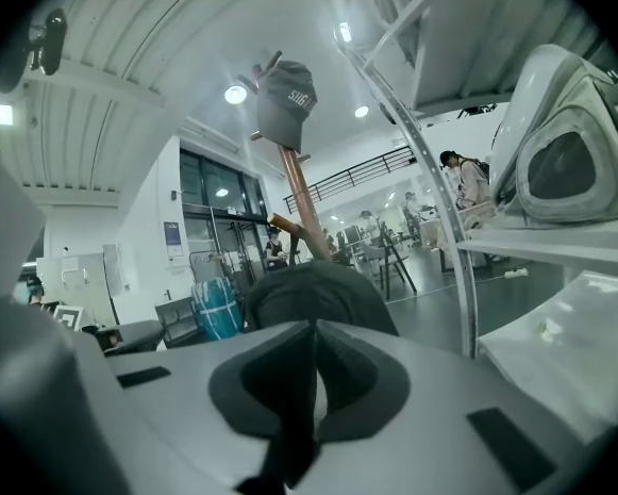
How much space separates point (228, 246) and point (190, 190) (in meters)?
1.706

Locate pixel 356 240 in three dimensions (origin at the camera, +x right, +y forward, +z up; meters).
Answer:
(1.221, 3.992, 0.188)

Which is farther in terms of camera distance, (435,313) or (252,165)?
(252,165)

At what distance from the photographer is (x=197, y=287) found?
207.1 centimetres

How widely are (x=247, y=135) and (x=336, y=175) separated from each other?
10.871 ft

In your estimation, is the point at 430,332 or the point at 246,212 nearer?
the point at 430,332

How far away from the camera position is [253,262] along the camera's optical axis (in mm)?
4565

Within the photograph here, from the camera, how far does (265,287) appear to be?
0.267 m

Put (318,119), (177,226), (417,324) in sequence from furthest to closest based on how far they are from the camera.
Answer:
(318,119) > (177,226) > (417,324)

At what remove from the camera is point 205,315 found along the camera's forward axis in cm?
200.7

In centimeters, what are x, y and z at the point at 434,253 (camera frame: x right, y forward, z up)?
(247.8, 269.5, -14.0)

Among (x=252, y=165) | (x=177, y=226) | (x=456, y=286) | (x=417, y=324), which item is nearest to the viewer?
(x=417, y=324)

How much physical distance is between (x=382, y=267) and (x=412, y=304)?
2.731 ft

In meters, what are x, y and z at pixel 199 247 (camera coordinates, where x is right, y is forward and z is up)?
(-2.433, 3.176, -0.011)

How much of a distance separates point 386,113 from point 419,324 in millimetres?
1442

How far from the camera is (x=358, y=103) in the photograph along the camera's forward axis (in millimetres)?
3714

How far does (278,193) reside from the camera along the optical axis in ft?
21.058

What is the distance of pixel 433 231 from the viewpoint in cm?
152.1

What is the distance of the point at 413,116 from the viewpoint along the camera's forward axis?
0.351m

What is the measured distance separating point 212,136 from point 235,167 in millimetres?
1419

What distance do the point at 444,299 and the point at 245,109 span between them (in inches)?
211.90

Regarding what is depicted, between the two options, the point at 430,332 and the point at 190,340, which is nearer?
the point at 430,332

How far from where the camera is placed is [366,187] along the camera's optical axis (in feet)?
17.020
